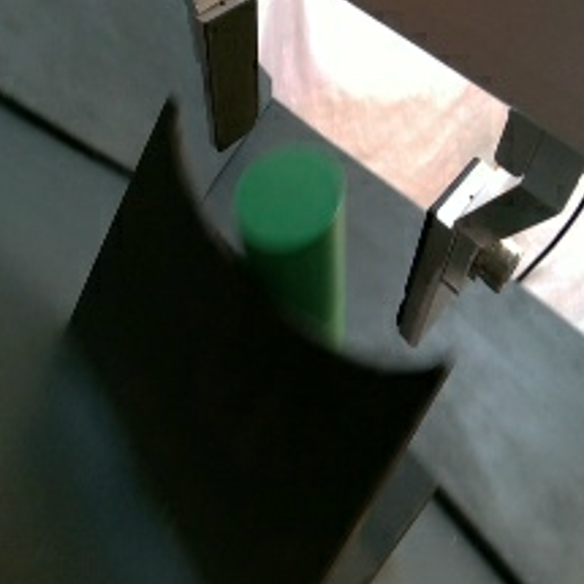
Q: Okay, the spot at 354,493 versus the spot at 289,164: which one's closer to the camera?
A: spot at 354,493
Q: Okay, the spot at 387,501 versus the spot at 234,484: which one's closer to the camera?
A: spot at 234,484
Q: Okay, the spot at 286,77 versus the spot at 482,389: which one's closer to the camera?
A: spot at 482,389
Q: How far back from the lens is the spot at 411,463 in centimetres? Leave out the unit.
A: 18.6
